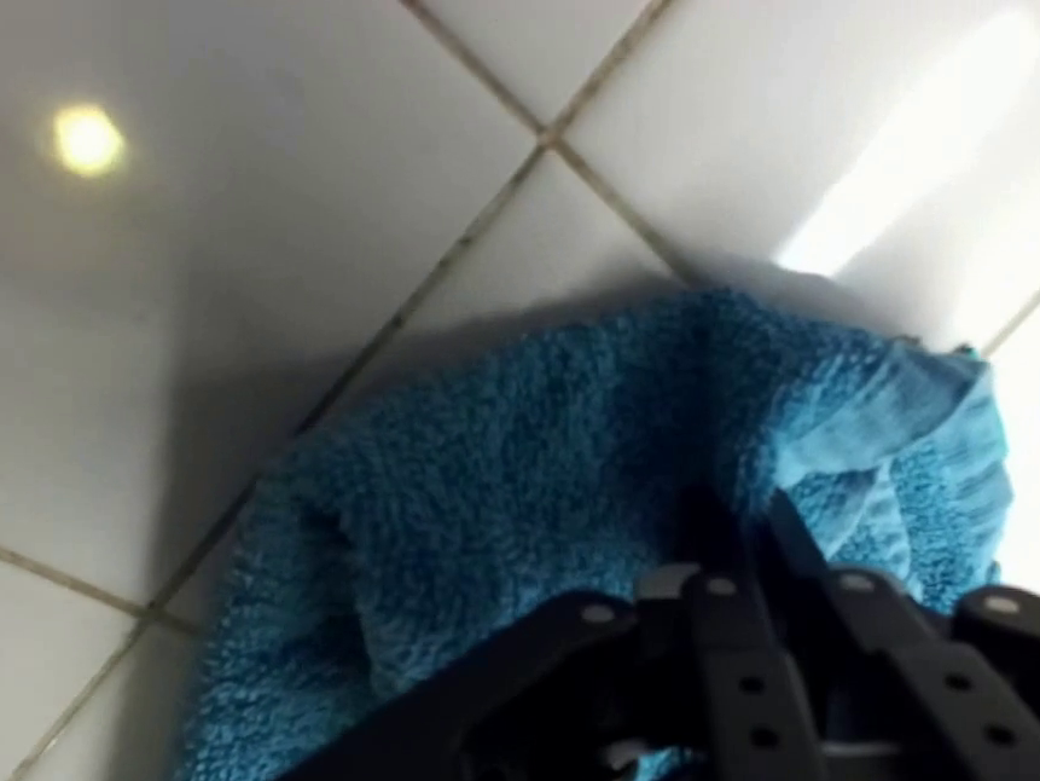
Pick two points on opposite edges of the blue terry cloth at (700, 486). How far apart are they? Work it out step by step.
Actual size ~ 15.8 cm
Opposite edges: (201, 666), (990, 382)
Apparent size = sqrt((990 - 201)**2 + (666 - 382)**2) = 839 px
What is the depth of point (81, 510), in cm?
15.0
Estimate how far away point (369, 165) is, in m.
0.139
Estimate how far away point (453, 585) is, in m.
0.150
